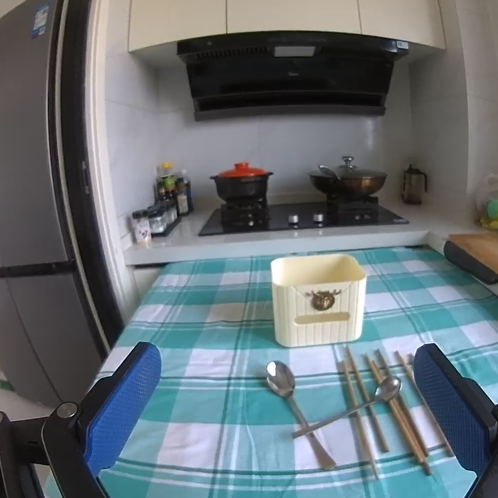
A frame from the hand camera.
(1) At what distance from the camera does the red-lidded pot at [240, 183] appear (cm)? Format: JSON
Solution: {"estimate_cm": 108.4}
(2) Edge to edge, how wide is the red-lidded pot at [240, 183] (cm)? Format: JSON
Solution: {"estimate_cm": 20.6}
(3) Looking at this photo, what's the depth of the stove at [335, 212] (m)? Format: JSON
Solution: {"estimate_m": 1.164}
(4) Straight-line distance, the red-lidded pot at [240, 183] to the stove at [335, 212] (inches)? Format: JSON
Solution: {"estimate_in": 15.1}
